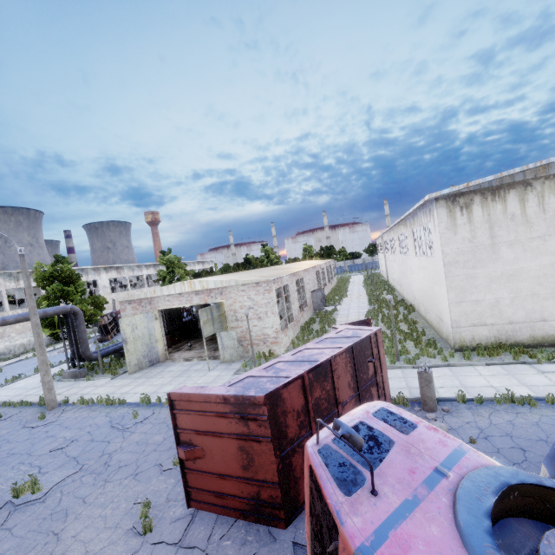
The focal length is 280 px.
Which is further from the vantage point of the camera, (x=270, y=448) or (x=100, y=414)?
(x=100, y=414)

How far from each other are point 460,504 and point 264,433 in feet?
13.1

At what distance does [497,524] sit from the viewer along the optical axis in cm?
324

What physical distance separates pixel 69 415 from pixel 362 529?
16.5 m

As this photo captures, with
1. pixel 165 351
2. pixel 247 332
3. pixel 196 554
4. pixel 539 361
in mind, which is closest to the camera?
pixel 196 554

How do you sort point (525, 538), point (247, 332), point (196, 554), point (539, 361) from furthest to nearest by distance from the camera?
1. point (247, 332)
2. point (539, 361)
3. point (196, 554)
4. point (525, 538)

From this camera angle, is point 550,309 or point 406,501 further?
point 550,309

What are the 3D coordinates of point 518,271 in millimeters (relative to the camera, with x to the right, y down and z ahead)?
(11497, -269, 13258)

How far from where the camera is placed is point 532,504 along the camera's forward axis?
3.22 meters

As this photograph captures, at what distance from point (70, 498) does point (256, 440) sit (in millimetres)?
6696

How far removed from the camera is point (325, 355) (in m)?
7.88

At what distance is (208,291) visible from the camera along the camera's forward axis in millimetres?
19406

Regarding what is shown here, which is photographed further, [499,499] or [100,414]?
[100,414]

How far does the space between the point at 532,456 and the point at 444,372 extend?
209 inches

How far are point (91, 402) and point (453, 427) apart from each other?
1693 cm

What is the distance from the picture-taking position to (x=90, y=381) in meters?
19.1

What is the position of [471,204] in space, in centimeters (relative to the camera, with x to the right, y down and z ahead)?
(946, -358, 1355)

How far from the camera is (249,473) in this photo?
6.38 m

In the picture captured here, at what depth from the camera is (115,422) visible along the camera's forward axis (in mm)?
12477

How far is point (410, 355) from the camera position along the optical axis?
14.8m

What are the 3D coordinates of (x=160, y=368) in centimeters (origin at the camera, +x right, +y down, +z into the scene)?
(-811, 636, 1930)

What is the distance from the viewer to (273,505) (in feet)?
20.3

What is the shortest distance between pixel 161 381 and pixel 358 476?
14593mm
